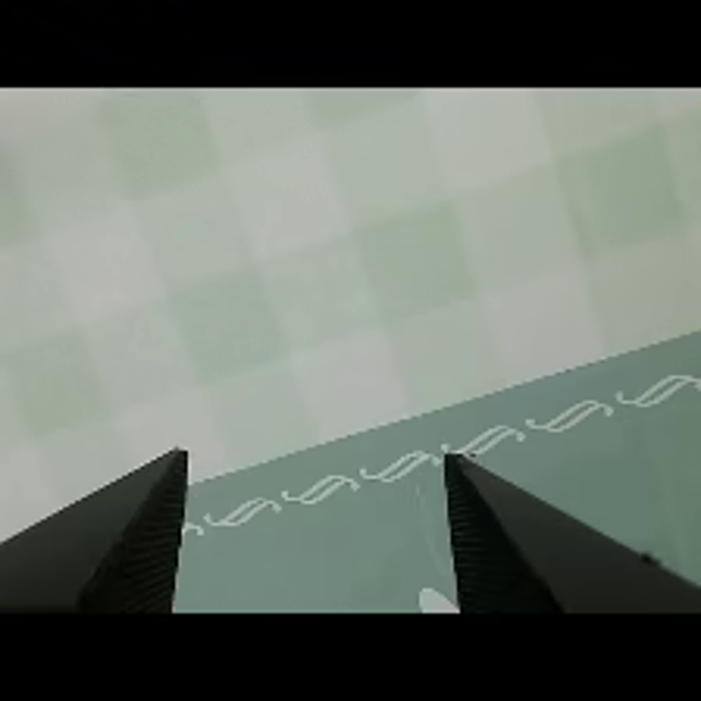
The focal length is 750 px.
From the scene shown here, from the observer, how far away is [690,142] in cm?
26.8

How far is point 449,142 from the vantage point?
0.907 ft

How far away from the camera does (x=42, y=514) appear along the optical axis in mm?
326

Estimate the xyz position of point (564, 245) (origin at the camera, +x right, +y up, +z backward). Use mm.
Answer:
(89, 44, -280)

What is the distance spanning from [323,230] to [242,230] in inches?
1.25

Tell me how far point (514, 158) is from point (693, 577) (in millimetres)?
181

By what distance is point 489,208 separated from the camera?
280 millimetres

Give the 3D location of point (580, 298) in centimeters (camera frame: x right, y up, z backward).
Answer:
(9.6, 2.4, -28.3)

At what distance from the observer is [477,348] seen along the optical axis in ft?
0.956

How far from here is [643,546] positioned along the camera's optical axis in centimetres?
30.2

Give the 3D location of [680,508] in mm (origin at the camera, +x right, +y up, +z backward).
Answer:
(140, -58, -297)

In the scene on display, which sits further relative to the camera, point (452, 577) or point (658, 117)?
point (452, 577)

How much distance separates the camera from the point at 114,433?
0.314 meters

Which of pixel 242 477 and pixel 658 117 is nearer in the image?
pixel 658 117

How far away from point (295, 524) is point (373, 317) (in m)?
0.093

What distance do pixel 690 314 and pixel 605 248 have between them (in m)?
0.040

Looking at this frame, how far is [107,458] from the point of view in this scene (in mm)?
317

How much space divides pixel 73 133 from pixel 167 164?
39 mm

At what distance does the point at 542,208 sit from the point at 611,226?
0.086ft

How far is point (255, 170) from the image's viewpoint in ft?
0.938
